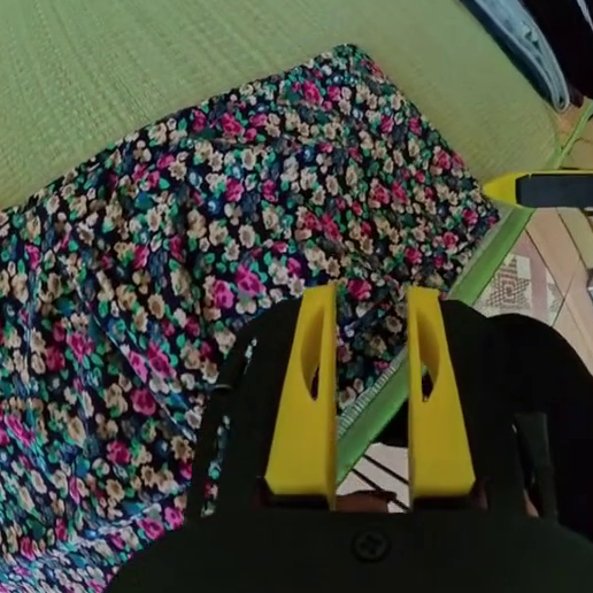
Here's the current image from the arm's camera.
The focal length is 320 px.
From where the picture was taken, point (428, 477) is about 2 inches away.
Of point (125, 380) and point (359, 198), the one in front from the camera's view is point (125, 380).
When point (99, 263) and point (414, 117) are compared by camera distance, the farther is point (414, 117).
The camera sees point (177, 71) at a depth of 8 inches.
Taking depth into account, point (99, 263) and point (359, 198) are 7 inches apart.
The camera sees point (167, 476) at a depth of 6 inches.
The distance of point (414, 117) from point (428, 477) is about 11 inches.
